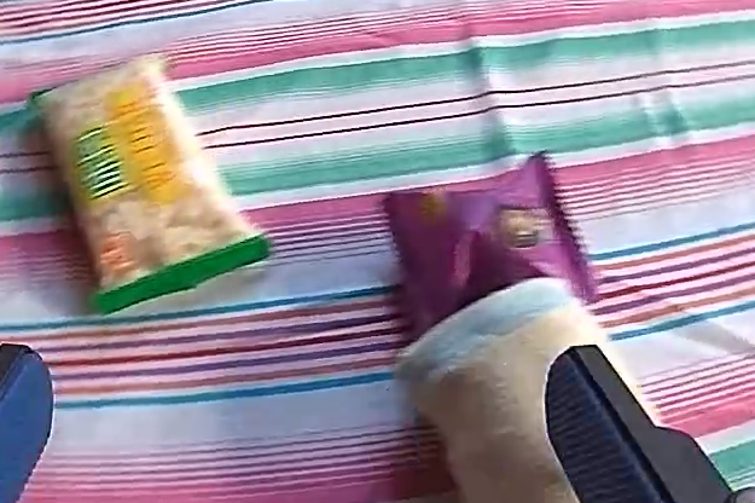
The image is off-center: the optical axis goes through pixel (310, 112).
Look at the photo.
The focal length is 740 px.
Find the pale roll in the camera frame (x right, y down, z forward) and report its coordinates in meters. (0.050, 0.074, 0.171)
